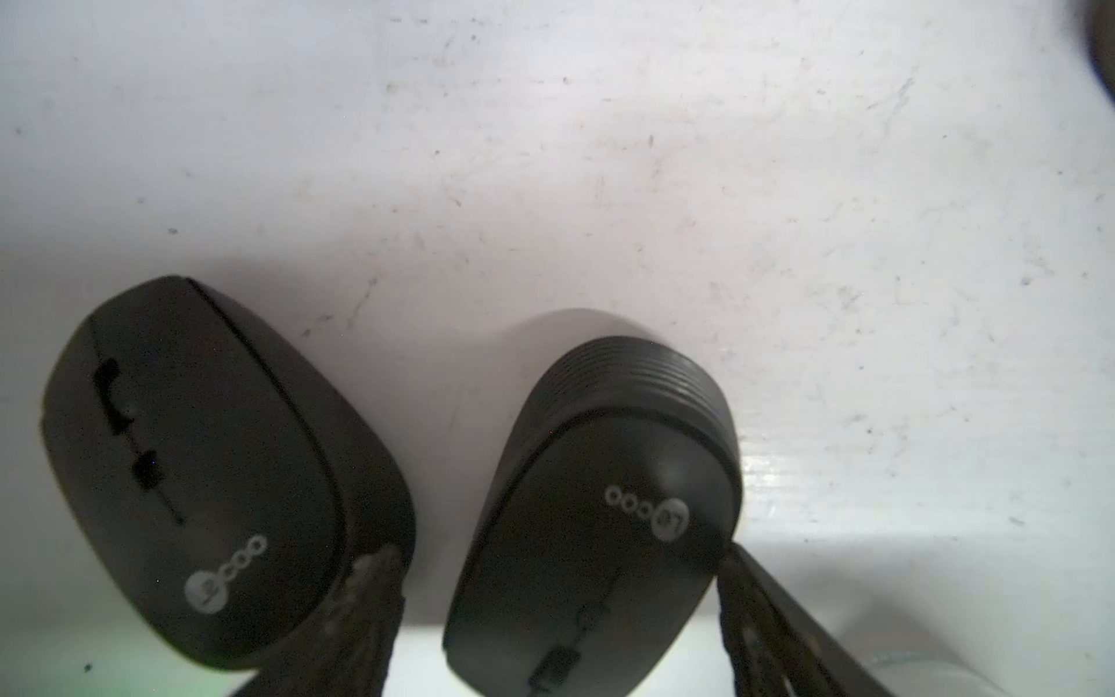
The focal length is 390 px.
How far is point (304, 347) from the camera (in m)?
0.109
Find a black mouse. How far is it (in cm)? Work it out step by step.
Position in the image: (610, 516)
Opposite edges: (489, 490), (715, 570)
Apparent size = sqrt((715 - 489)^2 + (570 - 490)^2) = 240 px
Actual size ≈ 5.4 cm
Distance from the camera = focal length * actual size / apparent size = 390 * 5.4 / 240 = 8.8 cm
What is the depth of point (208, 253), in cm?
10.7
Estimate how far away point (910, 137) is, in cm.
11.3
